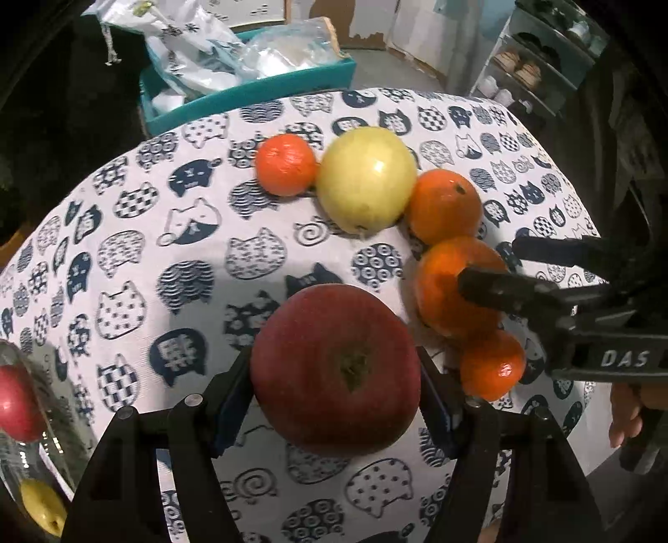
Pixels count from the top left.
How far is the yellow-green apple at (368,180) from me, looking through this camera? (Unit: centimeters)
14.6 centimeters

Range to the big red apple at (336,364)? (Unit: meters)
0.073 meters

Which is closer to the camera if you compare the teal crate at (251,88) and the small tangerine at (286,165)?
the small tangerine

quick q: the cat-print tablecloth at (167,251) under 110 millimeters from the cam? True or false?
false

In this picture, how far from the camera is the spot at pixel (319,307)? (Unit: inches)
3.2 inches

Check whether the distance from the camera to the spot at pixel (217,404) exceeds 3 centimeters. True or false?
true

